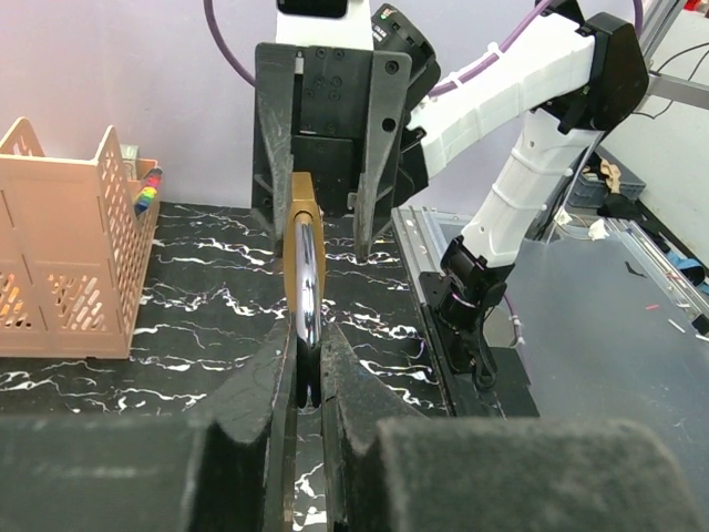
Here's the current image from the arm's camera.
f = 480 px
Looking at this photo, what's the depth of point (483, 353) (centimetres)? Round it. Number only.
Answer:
69
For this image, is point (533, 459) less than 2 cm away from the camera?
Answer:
no
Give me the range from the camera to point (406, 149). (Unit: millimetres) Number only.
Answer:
408
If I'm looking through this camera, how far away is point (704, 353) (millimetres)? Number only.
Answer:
831
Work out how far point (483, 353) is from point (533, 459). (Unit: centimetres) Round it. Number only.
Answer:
69
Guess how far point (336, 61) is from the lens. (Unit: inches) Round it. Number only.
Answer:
11
